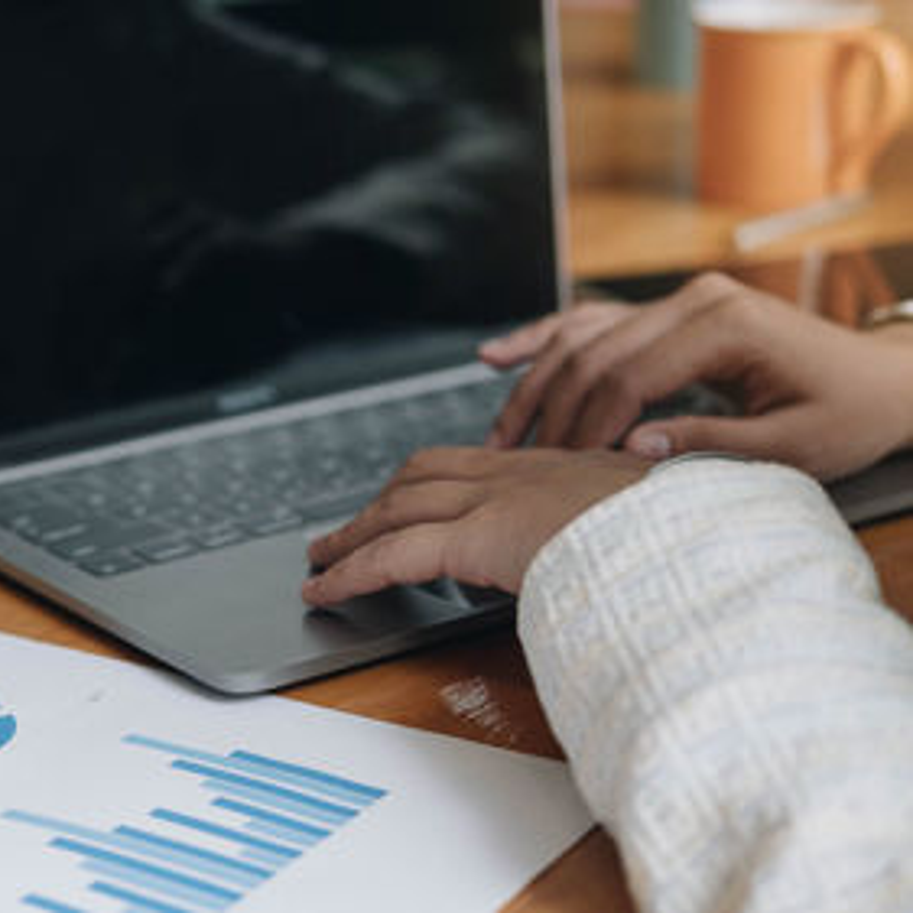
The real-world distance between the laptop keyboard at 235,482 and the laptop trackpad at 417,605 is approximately 16 cm.
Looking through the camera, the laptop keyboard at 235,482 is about 117 cm away.
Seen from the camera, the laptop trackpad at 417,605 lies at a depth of 103 cm.
